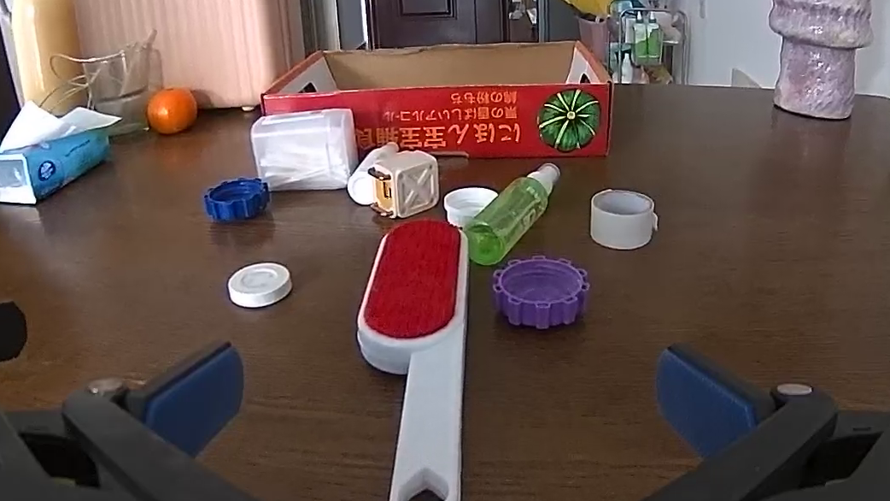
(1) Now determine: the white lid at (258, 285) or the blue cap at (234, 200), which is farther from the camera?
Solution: The blue cap.
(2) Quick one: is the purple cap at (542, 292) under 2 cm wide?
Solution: No.
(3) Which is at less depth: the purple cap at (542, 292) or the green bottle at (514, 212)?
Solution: The purple cap.
